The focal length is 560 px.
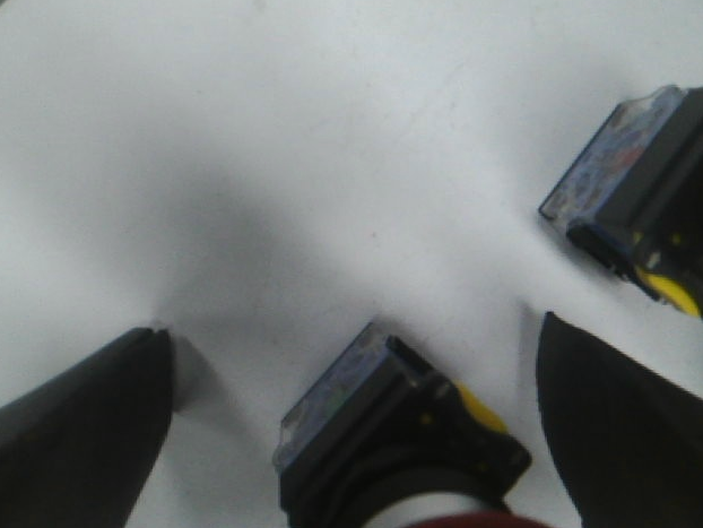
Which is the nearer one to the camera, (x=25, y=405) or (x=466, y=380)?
(x=25, y=405)

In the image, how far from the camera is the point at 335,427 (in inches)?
4.11

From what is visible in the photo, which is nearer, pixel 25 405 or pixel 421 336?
pixel 25 405

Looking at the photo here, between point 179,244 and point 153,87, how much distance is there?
0.034 meters

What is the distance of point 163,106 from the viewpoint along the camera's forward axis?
4.70 inches

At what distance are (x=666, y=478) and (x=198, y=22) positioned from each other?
117mm

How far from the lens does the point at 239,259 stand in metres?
0.126

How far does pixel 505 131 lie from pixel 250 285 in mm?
69

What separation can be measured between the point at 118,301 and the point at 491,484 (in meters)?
0.086

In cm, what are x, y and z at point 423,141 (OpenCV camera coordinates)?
(1.7, -2.8, 12.7)

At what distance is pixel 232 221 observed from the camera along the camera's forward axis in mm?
125

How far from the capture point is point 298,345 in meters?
0.131

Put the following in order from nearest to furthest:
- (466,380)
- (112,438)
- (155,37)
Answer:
(112,438)
(155,37)
(466,380)

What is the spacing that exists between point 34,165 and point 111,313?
0.035 metres

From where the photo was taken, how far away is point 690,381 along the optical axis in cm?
14.4

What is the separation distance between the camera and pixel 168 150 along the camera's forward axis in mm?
121

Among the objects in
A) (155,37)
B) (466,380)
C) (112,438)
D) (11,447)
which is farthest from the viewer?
(466,380)

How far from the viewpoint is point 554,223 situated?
13.0 cm

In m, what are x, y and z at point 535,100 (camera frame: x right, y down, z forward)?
(0.043, -0.038, 0.128)

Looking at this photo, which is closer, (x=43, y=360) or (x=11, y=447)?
(x=11, y=447)

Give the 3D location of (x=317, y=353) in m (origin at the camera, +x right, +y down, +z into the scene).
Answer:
(-0.008, 0.021, 0.132)

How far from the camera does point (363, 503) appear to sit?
86 mm
